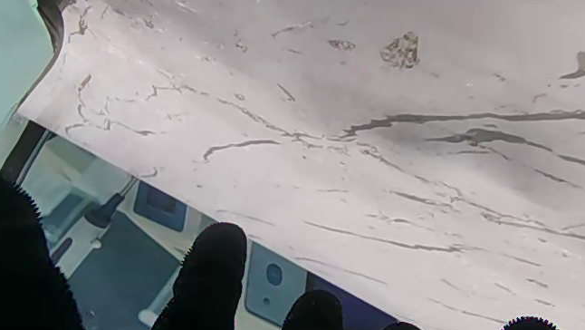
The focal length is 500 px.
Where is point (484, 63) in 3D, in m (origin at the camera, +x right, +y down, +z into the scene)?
(0.044, -0.023, 0.116)

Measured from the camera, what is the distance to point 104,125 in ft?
1.300

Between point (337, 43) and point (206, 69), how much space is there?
77 millimetres

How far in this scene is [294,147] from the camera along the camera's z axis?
22.1 centimetres

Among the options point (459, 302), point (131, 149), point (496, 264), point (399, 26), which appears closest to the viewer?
point (399, 26)

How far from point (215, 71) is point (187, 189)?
10.85 inches

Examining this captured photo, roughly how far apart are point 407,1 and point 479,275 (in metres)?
0.172

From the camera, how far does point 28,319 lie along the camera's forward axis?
0.223ft

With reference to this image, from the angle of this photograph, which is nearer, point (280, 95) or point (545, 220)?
point (545, 220)

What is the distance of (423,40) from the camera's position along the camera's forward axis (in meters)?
0.120

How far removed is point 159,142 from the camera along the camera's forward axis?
0.348 m

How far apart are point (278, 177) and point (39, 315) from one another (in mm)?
209

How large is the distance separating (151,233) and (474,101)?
2.180 feet

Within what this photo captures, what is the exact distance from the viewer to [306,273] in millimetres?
699

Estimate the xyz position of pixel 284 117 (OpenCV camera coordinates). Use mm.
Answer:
(-3, -19, 199)

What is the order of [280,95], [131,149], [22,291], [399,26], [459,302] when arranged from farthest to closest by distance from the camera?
[131,149] > [459,302] > [280,95] > [399,26] > [22,291]

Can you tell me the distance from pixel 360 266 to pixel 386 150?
19.7 centimetres

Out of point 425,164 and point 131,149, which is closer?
point 425,164

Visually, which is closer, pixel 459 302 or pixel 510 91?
pixel 510 91

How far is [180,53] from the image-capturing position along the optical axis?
7.76 inches

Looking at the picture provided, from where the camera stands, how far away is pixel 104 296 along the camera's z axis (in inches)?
26.87

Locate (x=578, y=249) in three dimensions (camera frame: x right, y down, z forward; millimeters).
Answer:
(95, 28, 170)

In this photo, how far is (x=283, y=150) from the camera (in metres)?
0.233
